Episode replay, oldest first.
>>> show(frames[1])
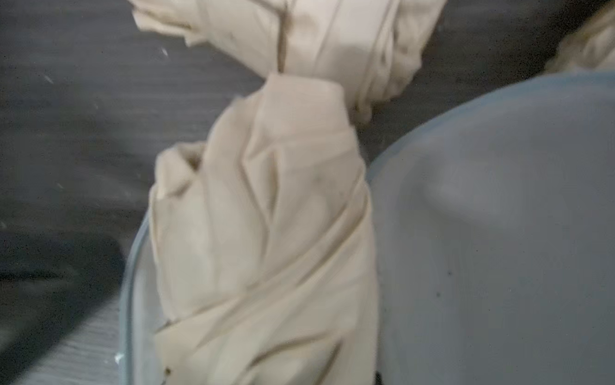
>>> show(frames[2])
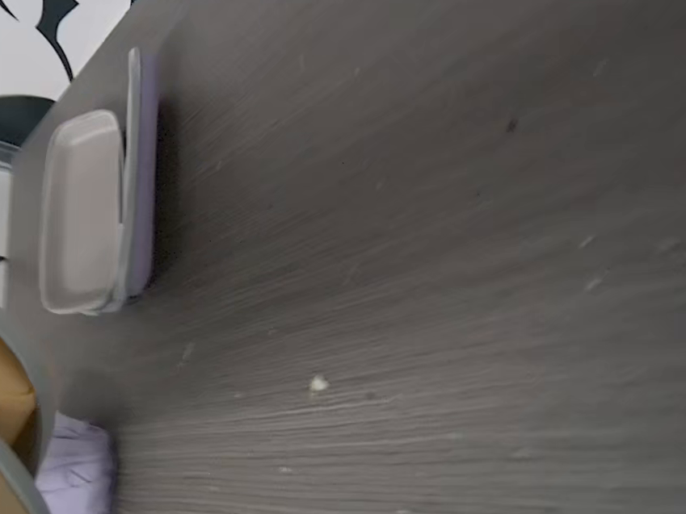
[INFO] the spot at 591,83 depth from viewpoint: 23.4 centimeters
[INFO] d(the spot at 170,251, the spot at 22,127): 47.8 centimeters
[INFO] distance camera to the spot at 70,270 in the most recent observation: 45.4 centimeters
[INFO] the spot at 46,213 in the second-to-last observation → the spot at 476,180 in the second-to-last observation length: 17.6 centimeters
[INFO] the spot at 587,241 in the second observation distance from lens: 22.1 centimeters
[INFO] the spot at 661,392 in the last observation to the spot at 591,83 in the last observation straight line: 10.3 centimeters
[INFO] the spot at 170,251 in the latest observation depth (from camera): 38.8 centimeters
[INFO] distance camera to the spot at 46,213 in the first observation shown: 13.5 centimeters
